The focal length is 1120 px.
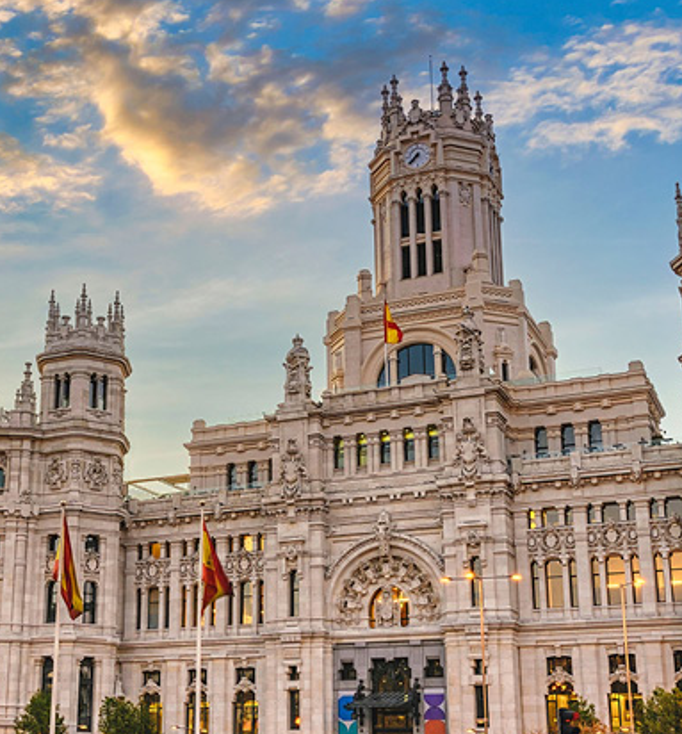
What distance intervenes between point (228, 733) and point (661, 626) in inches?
1063

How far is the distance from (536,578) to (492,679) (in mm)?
7055

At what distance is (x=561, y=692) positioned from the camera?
65.3 metres

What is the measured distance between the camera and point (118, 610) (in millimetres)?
74178

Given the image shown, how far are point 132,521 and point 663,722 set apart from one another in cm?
3761

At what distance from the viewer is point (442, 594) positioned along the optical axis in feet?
221

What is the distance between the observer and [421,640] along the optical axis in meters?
67.7

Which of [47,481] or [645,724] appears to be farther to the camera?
[47,481]

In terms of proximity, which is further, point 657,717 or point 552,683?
point 552,683

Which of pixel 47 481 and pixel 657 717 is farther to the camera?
pixel 47 481

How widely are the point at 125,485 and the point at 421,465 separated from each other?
2167cm

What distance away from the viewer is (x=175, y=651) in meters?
72.4

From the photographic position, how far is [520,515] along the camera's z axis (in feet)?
226

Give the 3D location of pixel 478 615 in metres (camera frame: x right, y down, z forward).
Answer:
(7.93, 14.41, 64.97)

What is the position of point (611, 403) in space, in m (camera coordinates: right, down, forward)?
(17.24, 2.40, 73.10)

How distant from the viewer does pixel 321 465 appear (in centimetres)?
7346

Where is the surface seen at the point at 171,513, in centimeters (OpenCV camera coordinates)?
(-1151, 1001, 7543)

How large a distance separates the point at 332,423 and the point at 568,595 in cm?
1876

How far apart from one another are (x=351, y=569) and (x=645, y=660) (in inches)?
720

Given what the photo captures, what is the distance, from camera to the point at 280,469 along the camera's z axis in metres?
73.2

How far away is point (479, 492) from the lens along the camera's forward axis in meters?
67.5
